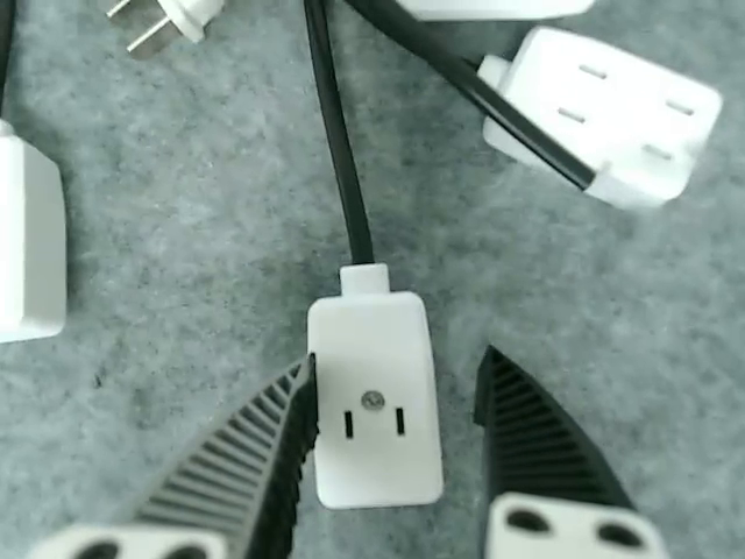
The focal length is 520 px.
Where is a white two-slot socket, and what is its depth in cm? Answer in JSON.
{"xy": [378, 453], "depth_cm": 11.7}
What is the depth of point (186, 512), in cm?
7.7
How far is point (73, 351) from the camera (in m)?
0.143
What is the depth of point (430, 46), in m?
0.125
